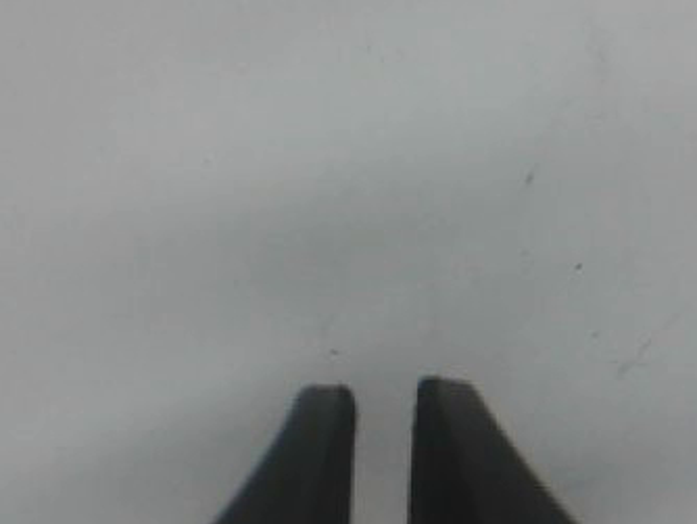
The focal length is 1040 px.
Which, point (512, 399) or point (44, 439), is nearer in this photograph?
point (44, 439)

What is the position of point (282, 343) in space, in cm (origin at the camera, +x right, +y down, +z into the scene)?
(-1.6, 2.0, 25.9)

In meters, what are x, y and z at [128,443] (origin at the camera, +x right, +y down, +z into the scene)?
(-0.053, 0.043, 0.257)

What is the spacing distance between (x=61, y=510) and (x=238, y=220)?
0.081 meters

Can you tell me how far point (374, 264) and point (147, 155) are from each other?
6.1 cm

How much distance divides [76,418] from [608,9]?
16.4 cm

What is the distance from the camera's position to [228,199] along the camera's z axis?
248 mm

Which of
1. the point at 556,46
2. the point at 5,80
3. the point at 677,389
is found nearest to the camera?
the point at 5,80

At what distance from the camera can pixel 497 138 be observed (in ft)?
0.847

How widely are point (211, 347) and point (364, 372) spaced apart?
0.039 m

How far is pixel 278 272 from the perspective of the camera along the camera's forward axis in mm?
255

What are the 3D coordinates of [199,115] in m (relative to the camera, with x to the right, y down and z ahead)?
(-0.035, -0.034, 0.243)

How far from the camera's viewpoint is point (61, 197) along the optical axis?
0.790 feet

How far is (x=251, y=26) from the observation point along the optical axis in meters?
0.240

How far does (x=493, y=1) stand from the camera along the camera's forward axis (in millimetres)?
250

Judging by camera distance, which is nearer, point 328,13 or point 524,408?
point 328,13

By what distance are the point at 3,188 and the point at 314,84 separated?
2.93 inches

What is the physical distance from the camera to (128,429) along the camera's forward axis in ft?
0.840

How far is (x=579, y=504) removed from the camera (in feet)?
0.939

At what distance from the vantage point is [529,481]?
93 millimetres

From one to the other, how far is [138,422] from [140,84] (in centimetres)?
8.1

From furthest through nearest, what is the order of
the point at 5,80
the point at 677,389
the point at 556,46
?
the point at 677,389
the point at 556,46
the point at 5,80

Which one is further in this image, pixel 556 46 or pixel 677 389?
pixel 677 389
